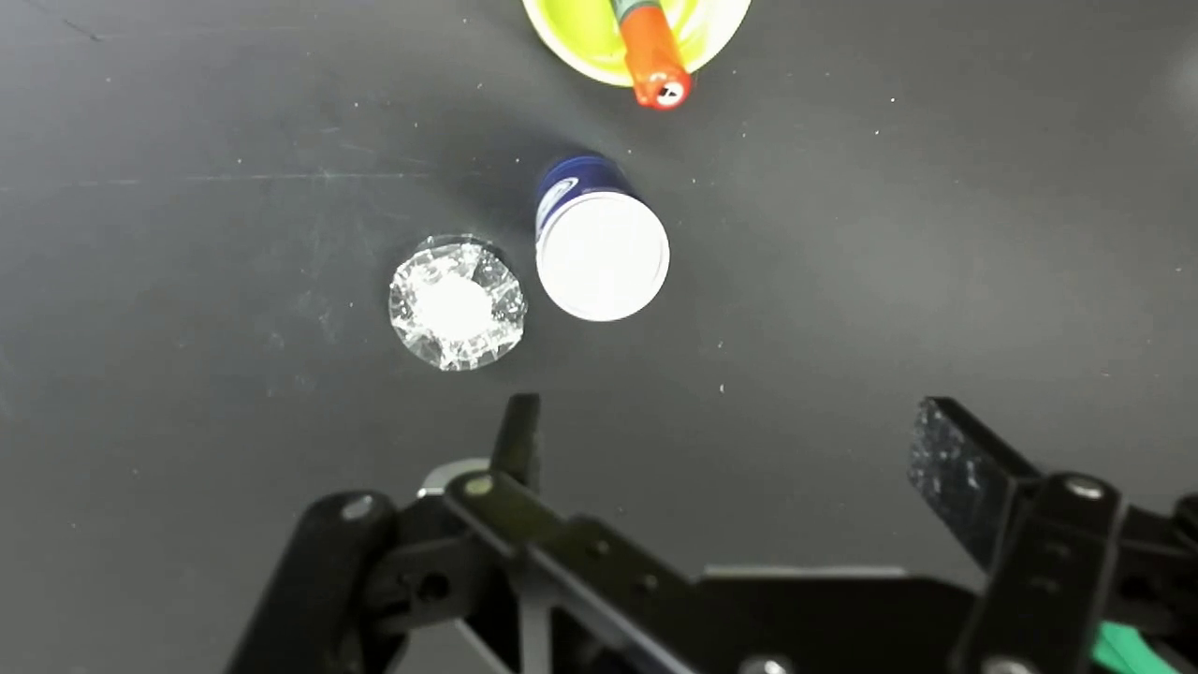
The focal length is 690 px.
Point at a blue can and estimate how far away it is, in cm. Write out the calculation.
Pixel: (601, 232)
Endpoints: (535, 237), (667, 237)
Size in the image = 667 - 535 = 132 px
Real size ≈ 5.2 cm
Depth = focal length × real size / size in the image = 690 × 5.2 / 132 = 27.2 cm
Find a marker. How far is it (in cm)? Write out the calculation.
Pixel: (659, 73)
Endpoints: (625, 59), (677, 43)
Size in the image = √((677 - 625)² + (59 - 43)²) = 54 px
Real size ≈ 1.9 cm
Depth = focal length × real size / size in the image = 690 × 1.9 / 54 = 24.3 cm
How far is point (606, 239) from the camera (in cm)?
27.0
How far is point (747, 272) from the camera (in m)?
0.395
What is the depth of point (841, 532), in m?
0.482
